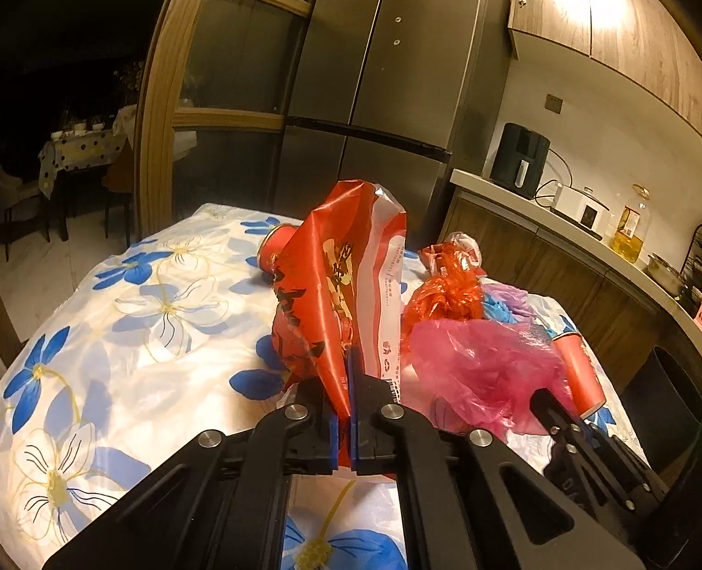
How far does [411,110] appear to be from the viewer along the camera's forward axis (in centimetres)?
74.9

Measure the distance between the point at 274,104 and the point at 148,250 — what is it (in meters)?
1.119

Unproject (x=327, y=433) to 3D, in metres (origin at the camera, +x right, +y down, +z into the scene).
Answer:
(-0.006, 0.040, 0.070)

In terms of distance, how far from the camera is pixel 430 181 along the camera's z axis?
0.805 meters

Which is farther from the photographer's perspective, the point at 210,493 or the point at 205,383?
the point at 205,383

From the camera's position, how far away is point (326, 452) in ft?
0.207

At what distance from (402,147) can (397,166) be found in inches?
2.65

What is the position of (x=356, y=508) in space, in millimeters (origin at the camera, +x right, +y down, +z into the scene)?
(4, 125, 122)

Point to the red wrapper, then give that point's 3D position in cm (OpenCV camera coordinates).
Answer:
(341, 282), at (-0.5, -0.1, 13.2)

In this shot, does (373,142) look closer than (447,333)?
No

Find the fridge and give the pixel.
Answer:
(382, 81)

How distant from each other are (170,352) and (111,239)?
6.431 ft

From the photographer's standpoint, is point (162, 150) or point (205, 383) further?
point (162, 150)

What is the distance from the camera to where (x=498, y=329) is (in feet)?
0.501

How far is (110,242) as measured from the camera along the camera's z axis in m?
1.363

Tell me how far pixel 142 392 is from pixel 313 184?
1.034m

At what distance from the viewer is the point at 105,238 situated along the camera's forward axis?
4.534 feet

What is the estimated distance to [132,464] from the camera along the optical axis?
0.098 m

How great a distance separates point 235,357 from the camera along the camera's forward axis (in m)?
0.192
